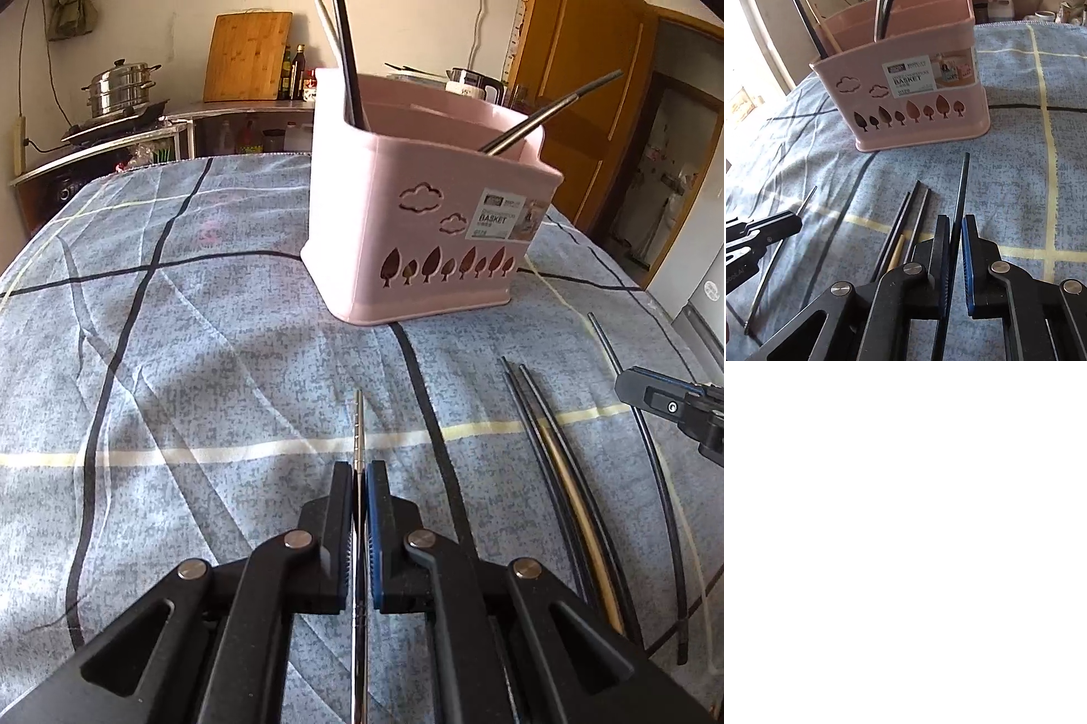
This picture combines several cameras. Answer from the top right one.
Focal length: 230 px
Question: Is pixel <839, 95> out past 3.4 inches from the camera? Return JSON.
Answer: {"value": true}

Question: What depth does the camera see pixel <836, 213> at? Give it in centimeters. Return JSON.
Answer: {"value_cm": 20.8}

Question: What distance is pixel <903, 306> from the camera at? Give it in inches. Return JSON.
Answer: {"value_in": 2.5}

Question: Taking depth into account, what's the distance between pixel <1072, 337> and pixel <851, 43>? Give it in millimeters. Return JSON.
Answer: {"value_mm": 255}

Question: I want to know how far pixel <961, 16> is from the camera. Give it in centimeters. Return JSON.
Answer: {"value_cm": 15.7}

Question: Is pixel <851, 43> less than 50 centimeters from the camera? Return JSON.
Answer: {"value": true}

